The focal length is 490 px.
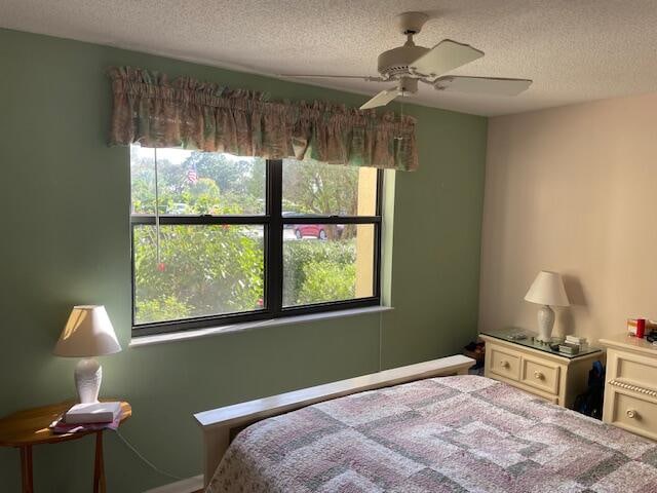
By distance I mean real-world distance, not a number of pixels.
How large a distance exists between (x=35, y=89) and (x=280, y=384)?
200 centimetres

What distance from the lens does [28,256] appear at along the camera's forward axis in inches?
85.0

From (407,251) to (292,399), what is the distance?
1716 mm

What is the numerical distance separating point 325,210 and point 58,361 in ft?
5.72

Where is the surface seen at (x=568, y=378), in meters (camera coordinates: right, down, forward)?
(1.48, 0.82, 3.02)

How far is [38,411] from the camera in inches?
84.9

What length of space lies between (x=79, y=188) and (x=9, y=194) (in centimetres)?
28

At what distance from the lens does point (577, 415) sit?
201 centimetres

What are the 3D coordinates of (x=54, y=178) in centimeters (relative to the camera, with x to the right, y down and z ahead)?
(-123, -31, 220)

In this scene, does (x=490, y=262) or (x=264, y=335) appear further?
(x=490, y=262)

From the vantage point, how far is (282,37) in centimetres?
209

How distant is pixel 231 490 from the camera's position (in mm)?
1707

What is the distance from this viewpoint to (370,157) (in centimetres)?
315

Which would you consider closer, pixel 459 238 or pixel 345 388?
pixel 345 388

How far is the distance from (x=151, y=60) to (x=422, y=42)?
1.31m

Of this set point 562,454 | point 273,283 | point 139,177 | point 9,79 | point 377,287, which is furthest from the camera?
point 377,287

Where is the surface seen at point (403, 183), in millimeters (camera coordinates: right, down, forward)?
(531, -444, 3436)

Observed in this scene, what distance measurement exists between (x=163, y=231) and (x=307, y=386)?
4.32 feet

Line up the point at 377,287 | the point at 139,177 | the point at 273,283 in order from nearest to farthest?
the point at 139,177, the point at 273,283, the point at 377,287

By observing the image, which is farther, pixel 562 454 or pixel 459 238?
pixel 459 238

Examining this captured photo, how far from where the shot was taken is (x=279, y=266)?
2.98 metres

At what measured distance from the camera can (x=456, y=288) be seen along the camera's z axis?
383cm

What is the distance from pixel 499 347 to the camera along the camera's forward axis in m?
3.41
